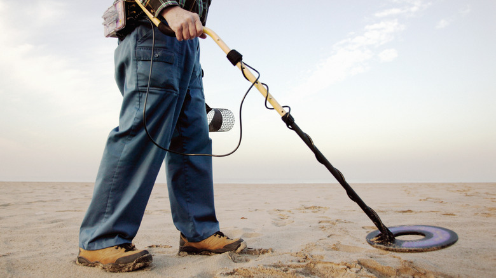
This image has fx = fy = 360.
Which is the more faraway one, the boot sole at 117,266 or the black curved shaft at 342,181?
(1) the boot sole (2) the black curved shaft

(2)

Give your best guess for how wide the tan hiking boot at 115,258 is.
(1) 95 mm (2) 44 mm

(1)

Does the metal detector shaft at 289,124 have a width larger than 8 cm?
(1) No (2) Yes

(1)

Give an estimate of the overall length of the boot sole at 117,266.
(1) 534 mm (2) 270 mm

(2)

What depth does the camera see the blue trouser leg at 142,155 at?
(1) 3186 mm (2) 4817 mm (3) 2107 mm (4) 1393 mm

(4)

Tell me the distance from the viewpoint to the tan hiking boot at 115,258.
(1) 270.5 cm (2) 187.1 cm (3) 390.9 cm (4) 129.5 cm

(4)

